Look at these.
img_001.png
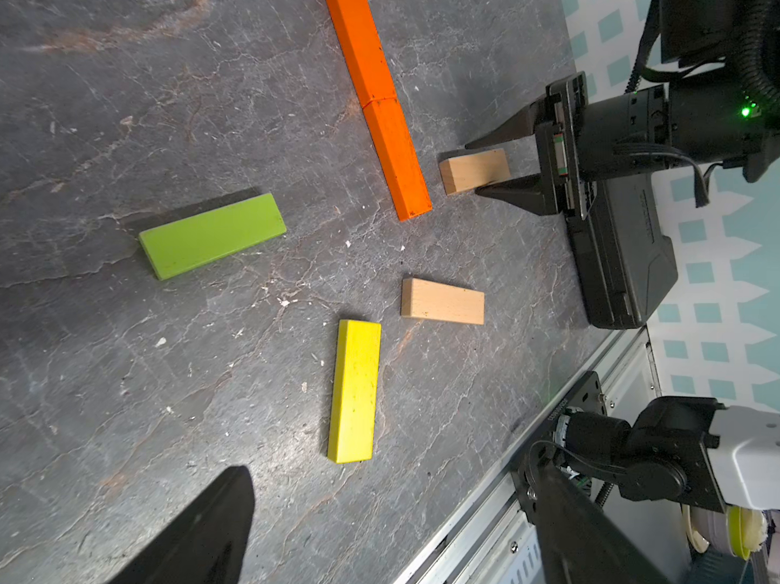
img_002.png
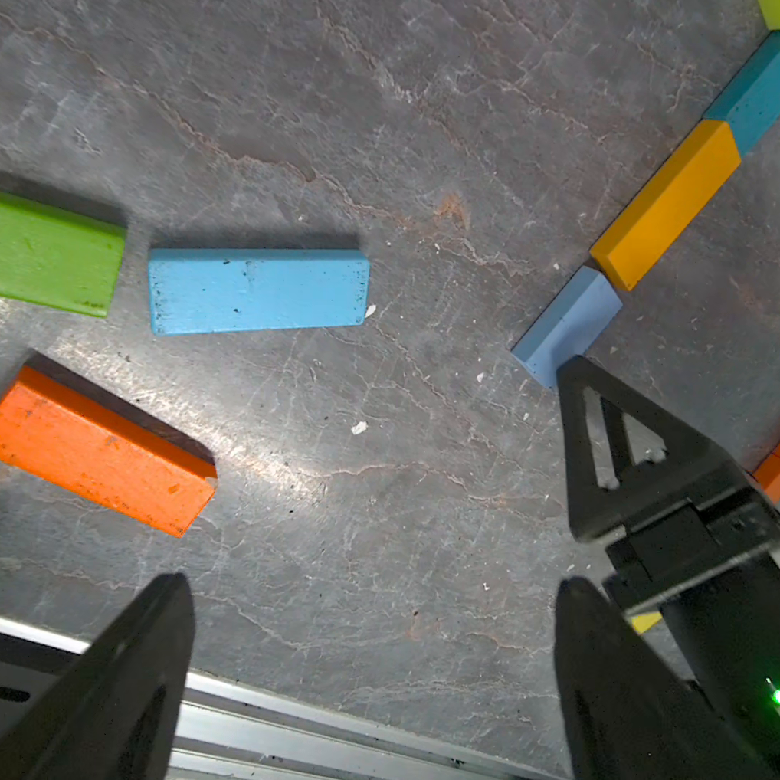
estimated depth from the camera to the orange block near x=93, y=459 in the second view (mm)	202
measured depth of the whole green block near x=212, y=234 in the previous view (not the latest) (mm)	203
